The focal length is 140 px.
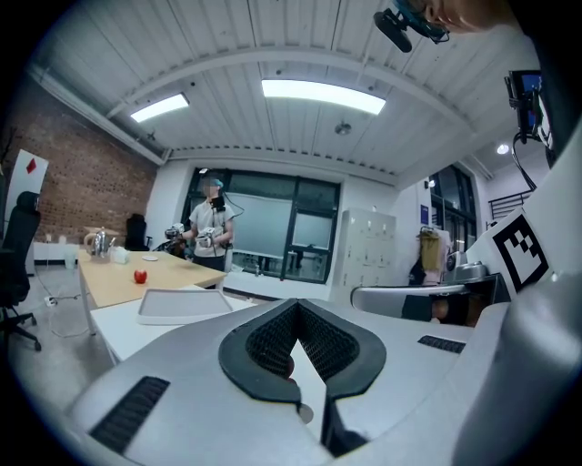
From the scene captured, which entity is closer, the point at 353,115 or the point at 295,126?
the point at 353,115

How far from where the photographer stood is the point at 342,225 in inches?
92.54

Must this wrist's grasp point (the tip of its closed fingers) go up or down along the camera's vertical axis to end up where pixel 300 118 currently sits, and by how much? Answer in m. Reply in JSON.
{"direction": "up", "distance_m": 1.643}

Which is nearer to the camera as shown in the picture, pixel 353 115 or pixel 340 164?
pixel 353 115

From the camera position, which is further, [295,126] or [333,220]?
[333,220]

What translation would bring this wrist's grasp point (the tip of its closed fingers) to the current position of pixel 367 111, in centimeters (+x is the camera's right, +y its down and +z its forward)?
(71.4, -122.9, 90.8)

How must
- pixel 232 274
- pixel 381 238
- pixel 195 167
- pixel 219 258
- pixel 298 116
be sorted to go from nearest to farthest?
pixel 219 258 → pixel 298 116 → pixel 381 238 → pixel 232 274 → pixel 195 167

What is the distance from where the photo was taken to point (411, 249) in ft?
8.117

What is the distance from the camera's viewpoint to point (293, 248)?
2.734 m

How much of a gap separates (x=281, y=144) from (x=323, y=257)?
7.749ft

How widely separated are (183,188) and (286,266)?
2.911 metres

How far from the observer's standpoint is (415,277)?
1978mm

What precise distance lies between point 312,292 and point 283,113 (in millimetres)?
2947

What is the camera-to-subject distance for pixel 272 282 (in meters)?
2.412

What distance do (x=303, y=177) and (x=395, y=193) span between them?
6.811 ft

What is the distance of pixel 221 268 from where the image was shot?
134.9 cm

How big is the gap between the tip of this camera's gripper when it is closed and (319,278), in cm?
287.1

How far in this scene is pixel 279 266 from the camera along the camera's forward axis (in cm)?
274.0

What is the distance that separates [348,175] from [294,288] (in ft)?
8.015

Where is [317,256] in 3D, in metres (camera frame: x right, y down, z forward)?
(0.471, 0.548, 2.790)

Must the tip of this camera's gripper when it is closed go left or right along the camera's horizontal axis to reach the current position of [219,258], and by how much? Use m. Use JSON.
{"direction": "left", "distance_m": 0.808}

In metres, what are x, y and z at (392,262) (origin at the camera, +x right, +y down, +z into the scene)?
(1.638, 0.555, 2.006)

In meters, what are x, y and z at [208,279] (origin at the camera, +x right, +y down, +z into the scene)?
(-0.641, 0.373, 0.891)

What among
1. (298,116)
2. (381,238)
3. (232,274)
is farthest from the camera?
(232,274)

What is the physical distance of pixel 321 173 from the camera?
8.565 feet

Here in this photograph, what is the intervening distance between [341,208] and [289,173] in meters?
1.315

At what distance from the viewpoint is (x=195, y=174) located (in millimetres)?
2836
